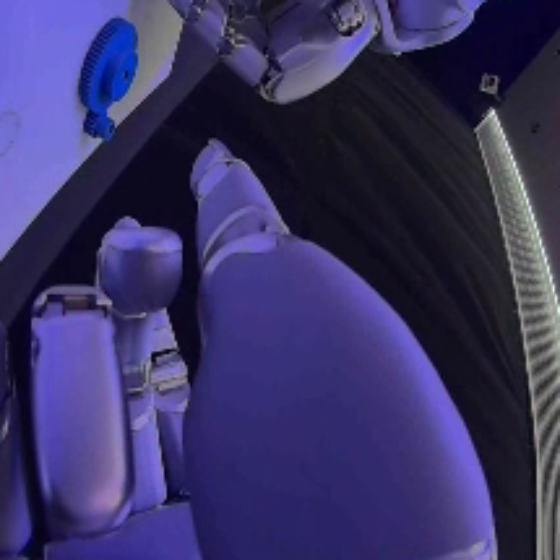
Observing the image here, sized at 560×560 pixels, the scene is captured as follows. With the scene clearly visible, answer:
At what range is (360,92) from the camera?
1.616 metres

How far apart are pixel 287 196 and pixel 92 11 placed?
2.776ft

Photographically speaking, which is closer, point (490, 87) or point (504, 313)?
point (504, 313)

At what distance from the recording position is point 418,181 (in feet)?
5.117

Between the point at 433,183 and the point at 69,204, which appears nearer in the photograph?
the point at 69,204

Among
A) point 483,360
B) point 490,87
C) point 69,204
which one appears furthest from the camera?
point 490,87

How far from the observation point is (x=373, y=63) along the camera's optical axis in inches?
75.15

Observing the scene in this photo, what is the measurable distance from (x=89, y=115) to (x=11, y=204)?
3.41 inches

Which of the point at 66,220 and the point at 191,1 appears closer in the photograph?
the point at 191,1

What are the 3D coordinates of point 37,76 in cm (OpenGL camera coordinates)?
(-13.6, 9.7, -15.9)

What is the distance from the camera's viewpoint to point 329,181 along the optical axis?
3.826 feet

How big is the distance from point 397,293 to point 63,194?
3.433 ft

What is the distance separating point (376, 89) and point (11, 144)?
186.5 cm

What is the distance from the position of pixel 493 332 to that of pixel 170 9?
5.321 ft

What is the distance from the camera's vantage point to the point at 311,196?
3.526ft

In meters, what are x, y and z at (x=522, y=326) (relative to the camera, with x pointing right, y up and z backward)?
(1.296, -0.186, -1.648)

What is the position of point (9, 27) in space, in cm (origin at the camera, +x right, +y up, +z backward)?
(-12.4, 9.9, -11.7)

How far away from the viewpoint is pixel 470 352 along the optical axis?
1.266 metres

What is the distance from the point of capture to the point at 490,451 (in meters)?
1.124

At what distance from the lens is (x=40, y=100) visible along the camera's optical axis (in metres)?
0.172

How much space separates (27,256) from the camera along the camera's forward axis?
251mm

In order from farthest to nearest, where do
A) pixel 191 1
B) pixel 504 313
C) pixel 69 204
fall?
pixel 504 313 > pixel 69 204 > pixel 191 1

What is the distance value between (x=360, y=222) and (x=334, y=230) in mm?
145
